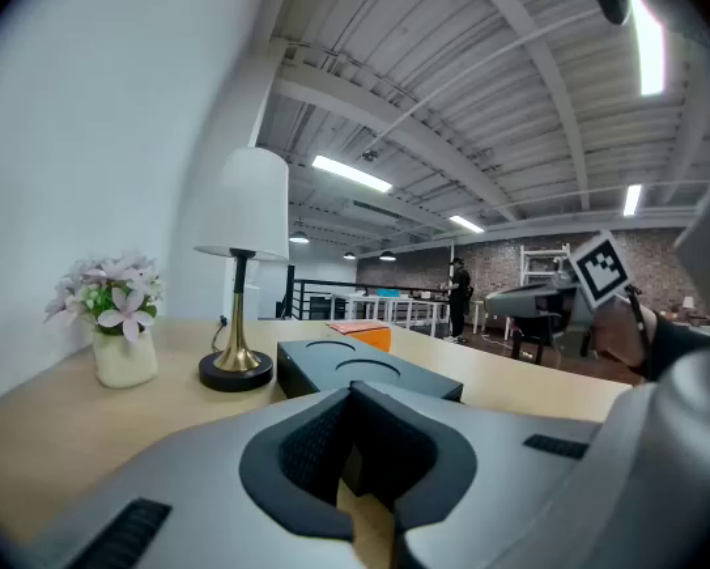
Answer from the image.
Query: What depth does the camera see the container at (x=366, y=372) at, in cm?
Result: 22.8
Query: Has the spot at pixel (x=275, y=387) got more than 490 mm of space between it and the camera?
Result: no
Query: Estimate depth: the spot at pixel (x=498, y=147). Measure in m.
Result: 1.938
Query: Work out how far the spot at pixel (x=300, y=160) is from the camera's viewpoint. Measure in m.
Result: 2.643
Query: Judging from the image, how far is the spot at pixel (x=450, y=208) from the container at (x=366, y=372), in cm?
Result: 452.0
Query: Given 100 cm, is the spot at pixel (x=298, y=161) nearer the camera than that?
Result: no
